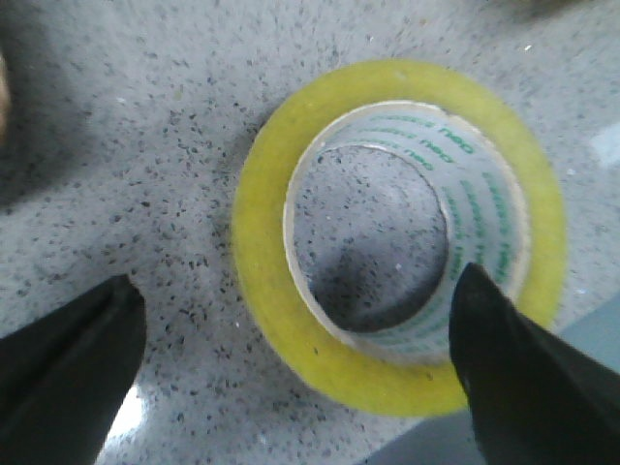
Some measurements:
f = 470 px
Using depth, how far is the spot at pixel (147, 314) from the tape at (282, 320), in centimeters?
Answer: ~6.2 centimeters.
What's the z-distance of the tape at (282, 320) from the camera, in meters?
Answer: ~0.141 meters.
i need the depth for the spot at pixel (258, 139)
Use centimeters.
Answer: ~14.9 centimeters.
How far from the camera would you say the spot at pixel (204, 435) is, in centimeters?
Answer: ~17.4 centimeters.
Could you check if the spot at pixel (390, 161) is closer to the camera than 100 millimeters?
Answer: No.
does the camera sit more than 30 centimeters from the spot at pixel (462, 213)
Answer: No.
